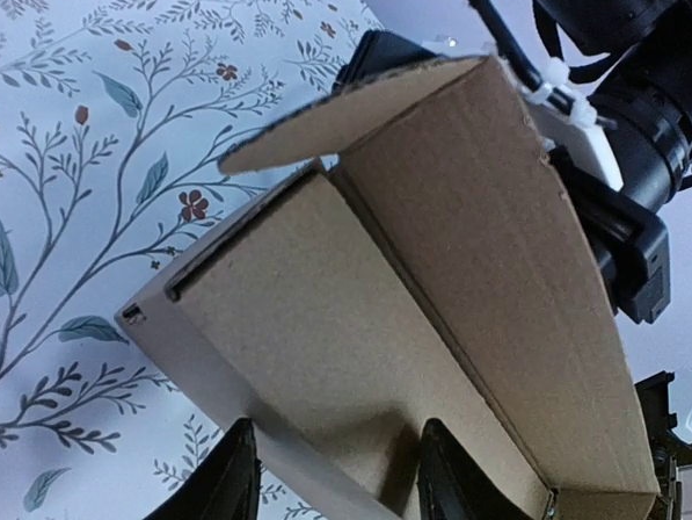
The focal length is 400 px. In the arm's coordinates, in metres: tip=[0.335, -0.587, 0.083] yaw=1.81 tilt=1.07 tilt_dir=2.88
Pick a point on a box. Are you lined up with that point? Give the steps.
Box: at (408, 284)
Spot straight below the gripper: (338, 439)
Offset right in the image ≈ 0.014 m
Offset up in the image ≈ 0.042 m
Image right, in the arm's axes = (cos(yaw), sin(yaw)) = (cos(1.81), sin(1.81)) = (-0.237, 0.972)
Image up, in the arm's axes = (-sin(yaw), cos(yaw)) = (-0.972, -0.237)
Move = offset right · image right + offset up · image up = 0.014 · (-0.237, 0.972) + 0.042 · (-0.972, -0.237) = (-0.044, 0.004) m
Target = tip + move = (0.335, -0.587) + (-0.044, 0.004) = (0.291, -0.583) m
Distance to move = √((-0.044)² + 0.004²) = 0.044 m
Lined up (within 0.02 m)? 0.044 ≥ 0.02, so no
